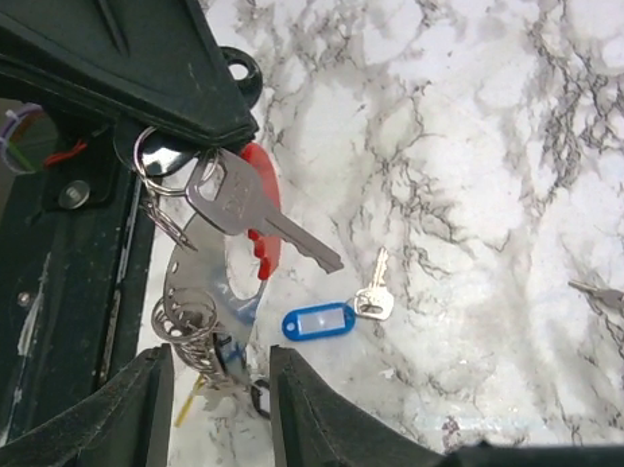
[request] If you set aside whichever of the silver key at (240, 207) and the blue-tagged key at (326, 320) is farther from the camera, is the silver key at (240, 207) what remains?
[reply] yes
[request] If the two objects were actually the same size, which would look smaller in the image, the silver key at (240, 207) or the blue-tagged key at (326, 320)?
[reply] the blue-tagged key
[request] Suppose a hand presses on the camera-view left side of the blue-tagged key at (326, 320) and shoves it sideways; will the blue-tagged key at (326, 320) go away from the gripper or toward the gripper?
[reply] away from the gripper
